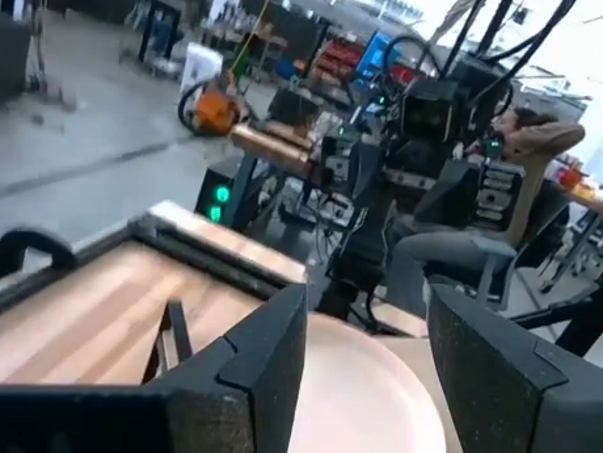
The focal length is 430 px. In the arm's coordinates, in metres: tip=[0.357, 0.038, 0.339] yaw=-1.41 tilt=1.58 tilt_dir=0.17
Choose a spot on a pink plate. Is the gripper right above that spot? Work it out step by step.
Pink plate: pixel (358, 391)
Spot straight below the gripper: below the image
Offset right in the image ~ 0.080 m
Offset up in the image ~ 0.193 m
Image right, in the arm's axes = (cos(yaw), sin(yaw)) = (cos(-1.41), sin(-1.41)) = (0.160, -0.987)
Image up, in the arm's axes = (-sin(yaw), cos(yaw)) = (0.987, 0.160)
Move = offset right * image right + offset up * image up = 0.080 * (0.160, -0.987) + 0.193 * (0.987, 0.160) = (0.203, -0.048) m
New position = tip + move = (0.357, 0.038) + (0.203, -0.048) = (0.560, -0.010) m
Length of the move = sqrt(0.203**2 + (-0.048)**2) = 0.209 m
Lined up (within 0.02 m)? 0.209 >= 0.02, so no
